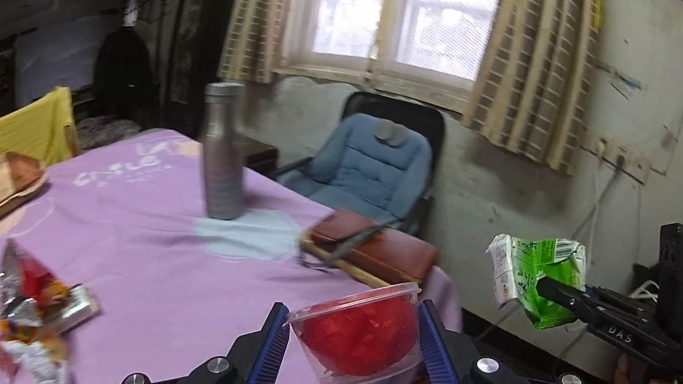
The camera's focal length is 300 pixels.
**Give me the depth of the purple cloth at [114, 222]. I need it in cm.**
about 37.1cm

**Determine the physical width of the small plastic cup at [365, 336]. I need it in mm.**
about 45mm

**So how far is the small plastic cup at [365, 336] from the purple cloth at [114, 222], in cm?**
about 48.8cm

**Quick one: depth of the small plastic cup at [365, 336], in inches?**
about 3.9in

